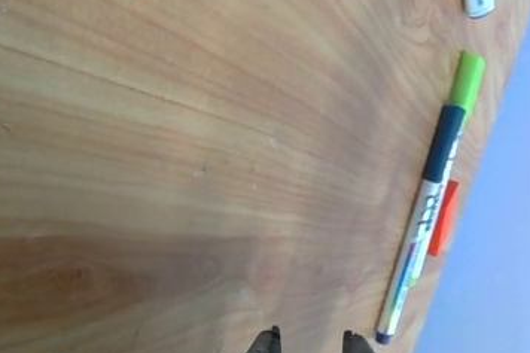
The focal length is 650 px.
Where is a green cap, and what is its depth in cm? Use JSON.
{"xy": [468, 79], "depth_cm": 34.2}
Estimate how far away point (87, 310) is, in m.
0.109
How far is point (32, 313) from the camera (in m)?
0.096
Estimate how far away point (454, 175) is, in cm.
48.6
